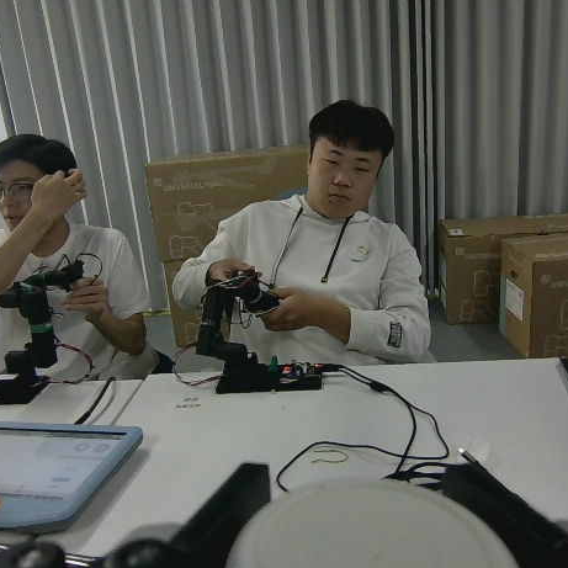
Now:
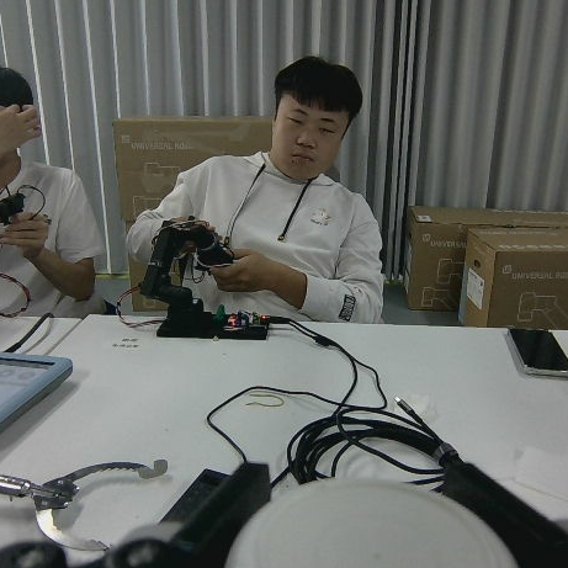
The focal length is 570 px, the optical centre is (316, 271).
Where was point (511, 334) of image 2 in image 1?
[563, 364]
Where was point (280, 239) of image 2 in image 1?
[323, 281]
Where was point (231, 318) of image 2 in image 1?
[285, 369]
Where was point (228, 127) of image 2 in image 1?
[256, 161]
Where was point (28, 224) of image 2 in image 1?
[89, 289]
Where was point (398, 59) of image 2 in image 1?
[416, 77]
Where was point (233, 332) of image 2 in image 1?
[289, 384]
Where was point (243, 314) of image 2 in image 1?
[296, 365]
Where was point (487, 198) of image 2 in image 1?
[517, 205]
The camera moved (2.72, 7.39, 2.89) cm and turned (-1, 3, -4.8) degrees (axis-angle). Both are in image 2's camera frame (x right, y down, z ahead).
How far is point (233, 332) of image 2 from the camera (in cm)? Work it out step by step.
Match in image 1: (289, 384)
Lens distortion: small
With the camera's turn undone = (289, 384) rotated by (1, -3, 4.8) degrees = (250, 370)
Disparity in y = 370 - 332 = 38 px
Pixels from centre = 370 - 271 = 99 px
Depth = (focal length * move down - pixels from centre * move ahead) / disparity = (570 * 7.39 - 99 * 2.89) / 38 = (4212.3 - 286.11) / 38 = 3926.19 / 38 = 103.3 cm
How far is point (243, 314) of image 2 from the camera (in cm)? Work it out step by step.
Match in image 1: (296, 365)
Lens distortion: small
With the camera's turn undone = (296, 365) rotated by (1, -3, 4.8) degrees = (259, 352)
Disparity in y = 352 - 314 = 38 px
Pixels from centre = 352 - 271 = 81 px
Depth = (focal length * move down - pixels from centre * move ahead) / disparity = (570 * 7.39 - 81 * 2.89) / 38 = (4212.3 - 234.09) / 38 = 3978.21 / 38 = 104.7 cm
